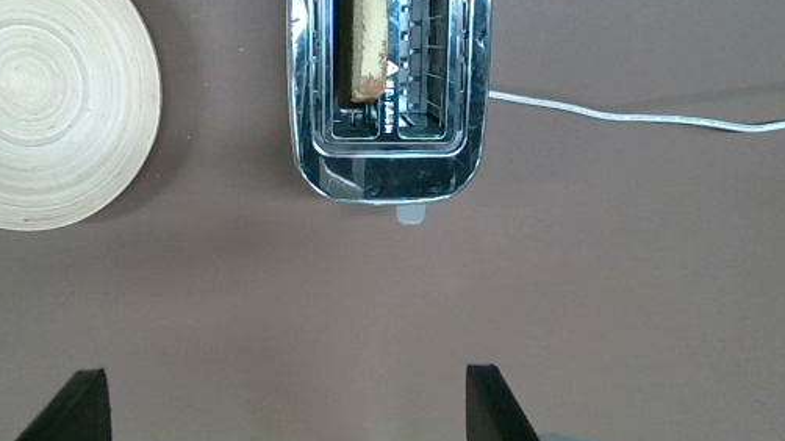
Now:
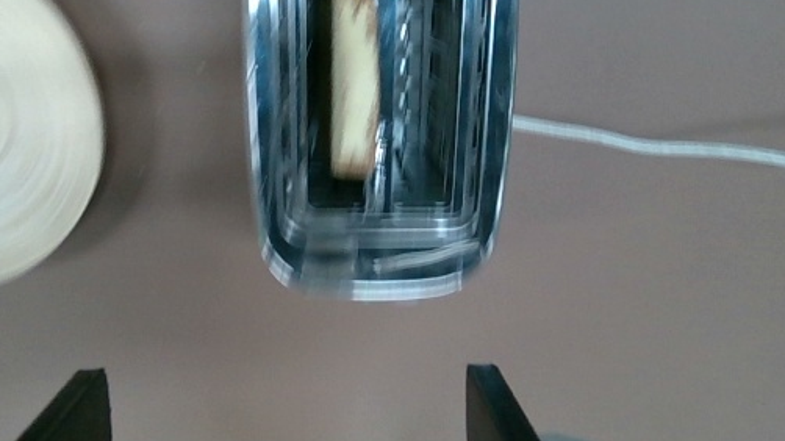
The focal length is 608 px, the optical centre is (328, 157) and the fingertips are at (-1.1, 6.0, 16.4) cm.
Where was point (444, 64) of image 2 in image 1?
[438, 33]
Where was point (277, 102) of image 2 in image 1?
[311, 43]
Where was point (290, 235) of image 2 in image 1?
[318, 145]
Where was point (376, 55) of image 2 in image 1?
[385, 5]
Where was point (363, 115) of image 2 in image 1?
[376, 50]
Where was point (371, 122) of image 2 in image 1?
[382, 56]
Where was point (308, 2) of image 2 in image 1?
out of view
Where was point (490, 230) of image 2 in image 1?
[475, 151]
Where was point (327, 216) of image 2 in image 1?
[348, 134]
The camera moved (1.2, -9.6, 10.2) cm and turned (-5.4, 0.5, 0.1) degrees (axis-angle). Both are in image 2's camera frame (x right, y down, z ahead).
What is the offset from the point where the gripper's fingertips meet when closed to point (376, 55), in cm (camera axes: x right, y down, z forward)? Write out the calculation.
Same point in image 1: (385, 5)
Lens distortion: small
With the camera's turn undone = (385, 5) rotated by (5.4, -0.5, -0.1) degrees = (381, -57)
Shift in y = -57 - 55 = -112 px
Pixels from centre = -57 - 157 = -214 px
Depth = (focal length * move down - pixels from centre * move ahead) / shift = (608 * (-9.6) - (-214) * 10.2) / (-112) = (-5836.8 - (-2182.8)) / (-112) = -3654 / (-112) = 32.6 cm
Right of the camera = (x - centre x) * depth / focal length = (376 - 328) * 32.6 / 608 = 2.6 cm
Down from the camera = (y - centre y) * depth / focal length = (55 - 157) * 32.6 / 608 = -5.5 cm
Offset = (right, down, depth) - fingertips = (2.6, -5.5, 32.6) - (-1.1, 6.0, 16.4) = (3.7, -11.5, 16.2) cm
Between the fingers? no
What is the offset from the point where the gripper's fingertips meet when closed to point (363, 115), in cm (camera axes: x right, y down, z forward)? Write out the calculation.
Same point in image 1: (376, 50)
Lens distortion: small
With the camera's turn undone = (376, 50) rotated by (5.4, -0.5, -0.1) degrees = (371, -10)
Shift in y = -10 - 115 = -125 px
Pixels from centre = -10 - 157 = -167 px
Depth = (focal length * move down - pixels from centre * move ahead) / shift = (608 * (-9.6) - (-167) * 10.2) / (-125) = (-5836.8 - (-1703.4)) / (-125) = -4133.4 / (-125) = 33.1 cm
Right of the camera = (x - centre x) * depth / focal length = (363 - 328) * 33.1 / 608 = 1.9 cm
Down from the camera = (y - centre y) * depth / focal length = (115 - 157) * 33.1 / 608 = -2.3 cm
Offset = (right, down, depth) - fingertips = (1.9, -2.3, 33.1) - (-1.1, 6.0, 16.4) = (3.0, -8.3, 16.7) cm
Between the fingers? no
